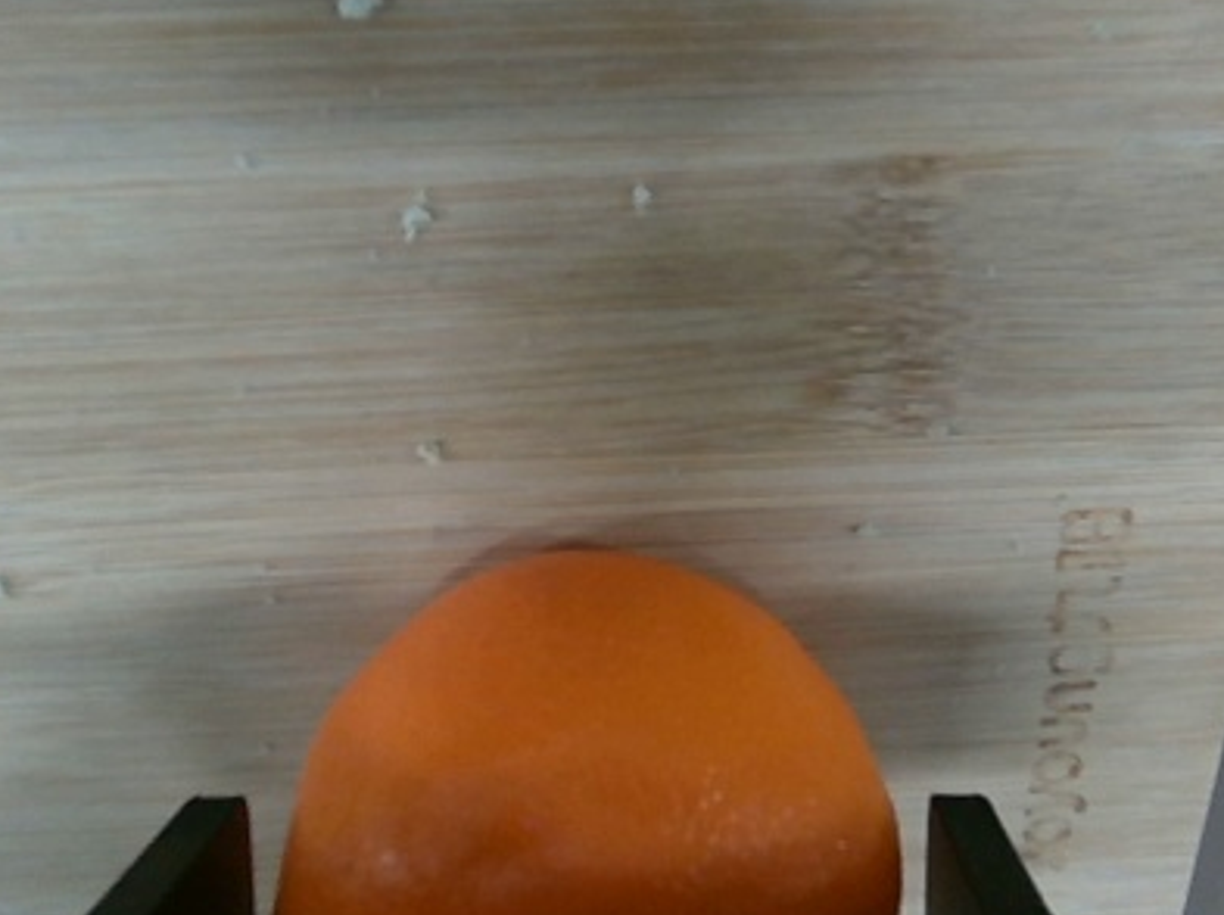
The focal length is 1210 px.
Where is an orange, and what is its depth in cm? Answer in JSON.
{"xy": [590, 857], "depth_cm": 12.0}
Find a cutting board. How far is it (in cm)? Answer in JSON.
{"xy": [820, 216], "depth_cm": 14.1}
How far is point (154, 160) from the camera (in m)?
0.14
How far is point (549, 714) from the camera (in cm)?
12.9
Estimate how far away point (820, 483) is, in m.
0.16
